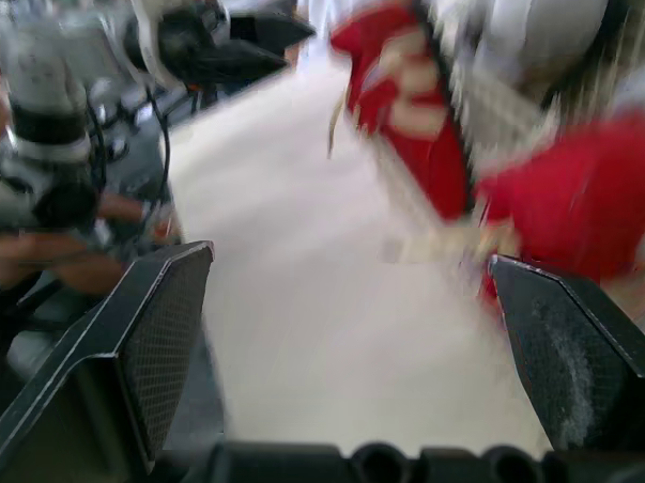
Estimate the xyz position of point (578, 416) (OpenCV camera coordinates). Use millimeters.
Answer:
(43, 29, 68)

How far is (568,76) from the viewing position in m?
0.262

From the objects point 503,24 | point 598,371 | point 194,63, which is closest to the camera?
point 598,371

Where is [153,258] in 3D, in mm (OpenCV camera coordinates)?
(-33, 3, 82)

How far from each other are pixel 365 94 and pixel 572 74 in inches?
5.18

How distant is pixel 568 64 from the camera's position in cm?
25.2

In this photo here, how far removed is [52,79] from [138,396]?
1.241 ft

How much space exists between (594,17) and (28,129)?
427 mm

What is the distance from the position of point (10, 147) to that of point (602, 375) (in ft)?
1.509

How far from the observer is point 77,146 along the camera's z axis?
1.264 ft

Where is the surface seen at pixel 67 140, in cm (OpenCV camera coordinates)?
(-23.0, -9.1, 37.7)

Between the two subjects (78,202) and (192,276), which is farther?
(78,202)

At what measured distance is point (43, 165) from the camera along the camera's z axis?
37.7 centimetres

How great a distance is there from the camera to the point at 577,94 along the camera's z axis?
0.874 feet

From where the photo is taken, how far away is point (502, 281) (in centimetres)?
9.8

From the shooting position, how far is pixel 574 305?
0.070 meters

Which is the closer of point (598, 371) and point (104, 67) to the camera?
point (598, 371)

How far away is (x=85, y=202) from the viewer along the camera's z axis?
0.403m

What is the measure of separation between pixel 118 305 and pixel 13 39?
1.219 ft

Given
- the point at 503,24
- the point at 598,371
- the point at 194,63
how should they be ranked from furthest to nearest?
the point at 194,63, the point at 503,24, the point at 598,371

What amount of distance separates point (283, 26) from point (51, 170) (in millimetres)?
246

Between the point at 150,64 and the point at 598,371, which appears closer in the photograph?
the point at 598,371

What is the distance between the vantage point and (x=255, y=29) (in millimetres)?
334
